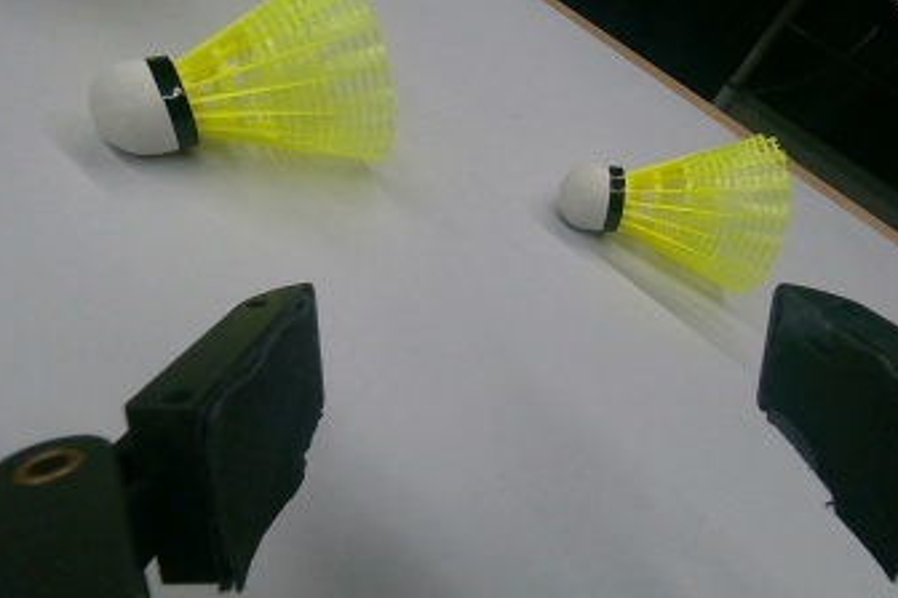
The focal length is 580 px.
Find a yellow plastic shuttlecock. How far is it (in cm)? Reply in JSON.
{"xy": [279, 84], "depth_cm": 17.4}
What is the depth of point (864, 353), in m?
0.075
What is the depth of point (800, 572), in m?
0.162
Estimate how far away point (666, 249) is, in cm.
23.5
